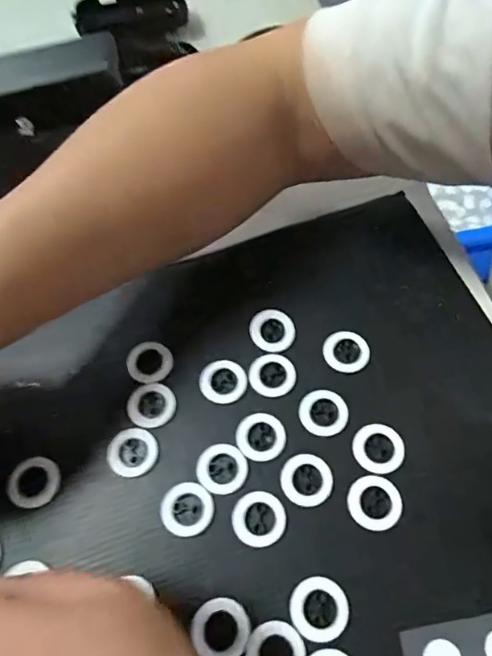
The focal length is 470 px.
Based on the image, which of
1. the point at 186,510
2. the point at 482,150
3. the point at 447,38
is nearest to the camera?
the point at 447,38

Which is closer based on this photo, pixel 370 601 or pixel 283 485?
pixel 370 601

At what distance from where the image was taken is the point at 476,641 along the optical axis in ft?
0.73

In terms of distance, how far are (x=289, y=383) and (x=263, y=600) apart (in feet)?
0.39

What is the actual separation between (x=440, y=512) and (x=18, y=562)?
9.45 inches

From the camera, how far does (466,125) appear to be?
0.22m

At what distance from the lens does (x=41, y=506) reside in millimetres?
277

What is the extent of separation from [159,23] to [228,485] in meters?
0.48

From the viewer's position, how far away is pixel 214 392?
0.968 ft

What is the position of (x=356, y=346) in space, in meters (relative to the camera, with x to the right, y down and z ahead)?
(0.073, 0.012, 0.297)

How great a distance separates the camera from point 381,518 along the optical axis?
25.1 centimetres

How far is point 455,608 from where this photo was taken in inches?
9.03

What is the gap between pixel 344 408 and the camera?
281 mm

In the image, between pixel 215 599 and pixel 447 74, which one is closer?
pixel 447 74

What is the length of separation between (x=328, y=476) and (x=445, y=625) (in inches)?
3.58

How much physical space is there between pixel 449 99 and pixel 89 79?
297 millimetres

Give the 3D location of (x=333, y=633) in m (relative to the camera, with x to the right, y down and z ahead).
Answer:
(0.044, 0.153, 0.229)

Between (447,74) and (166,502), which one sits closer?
(447,74)

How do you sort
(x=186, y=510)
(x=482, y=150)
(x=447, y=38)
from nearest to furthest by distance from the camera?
(x=447, y=38) < (x=482, y=150) < (x=186, y=510)

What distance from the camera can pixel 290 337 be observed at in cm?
30.7

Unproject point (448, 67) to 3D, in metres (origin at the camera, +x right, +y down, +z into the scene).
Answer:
(0.095, -0.121, 0.212)

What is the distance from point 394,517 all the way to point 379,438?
4.3 centimetres

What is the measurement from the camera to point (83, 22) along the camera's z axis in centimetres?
47.3
